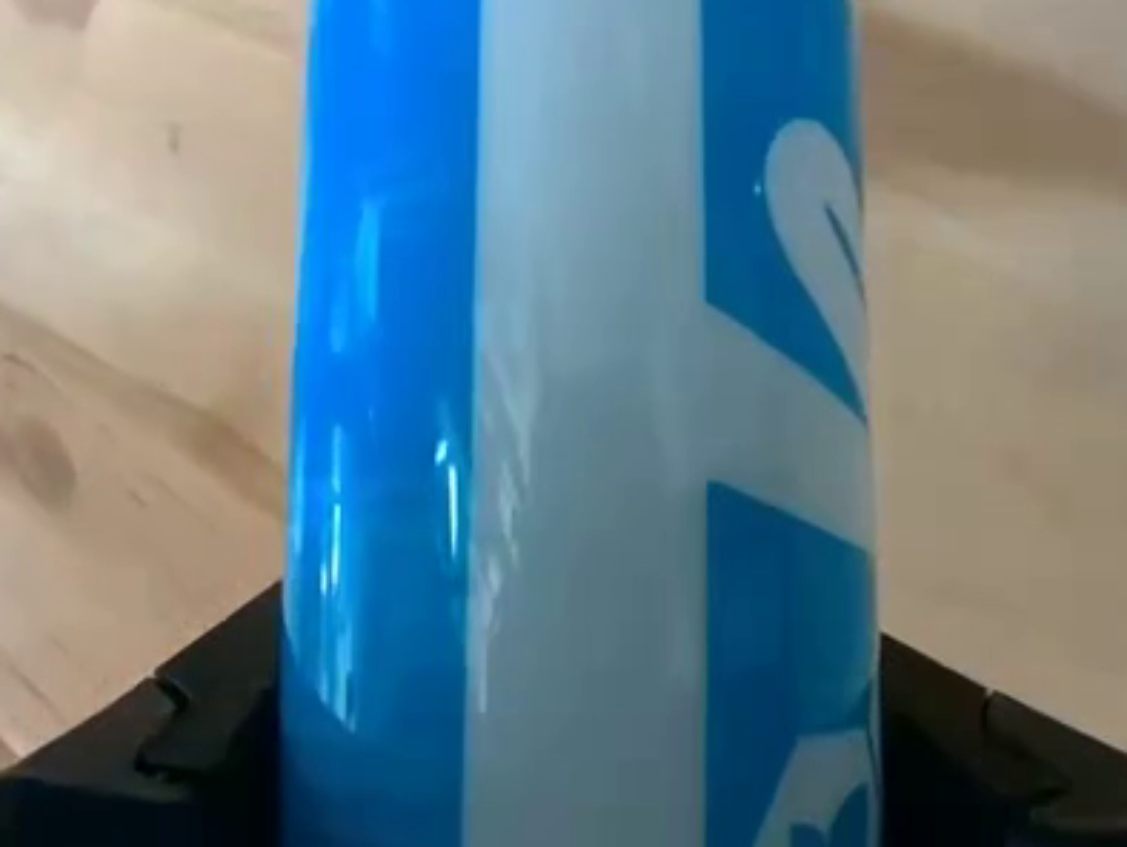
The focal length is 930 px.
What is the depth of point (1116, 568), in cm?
12.2
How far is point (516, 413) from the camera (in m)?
0.067
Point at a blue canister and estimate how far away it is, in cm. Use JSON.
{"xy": [582, 662], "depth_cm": 6.3}
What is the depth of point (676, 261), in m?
0.069
